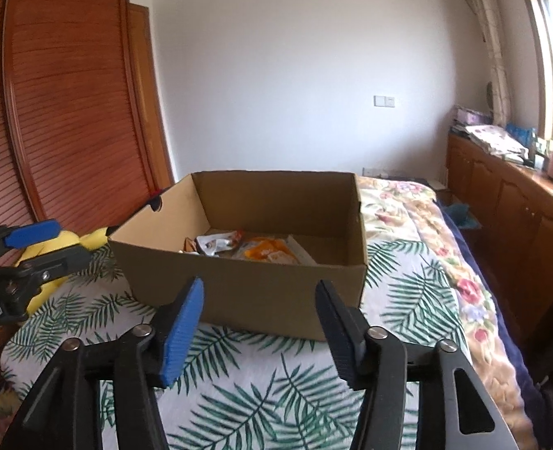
Point to a wooden wardrobe. column 72, row 108
If I drew a straight line from point column 315, row 23 to point column 231, row 31, how long would it be? Use centimetres. Answer in a sentence. The direct distance between point column 315, row 23 and point column 231, row 31 works out to 69 centimeters.
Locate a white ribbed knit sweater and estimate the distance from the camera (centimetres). I don't see any white ribbed knit sweater in this image.
i need the depth for point column 346, row 390
Use centimetres. Answer in a sentence. Seen from the camera, point column 346, row 390 lies at a depth of 22 centimeters.
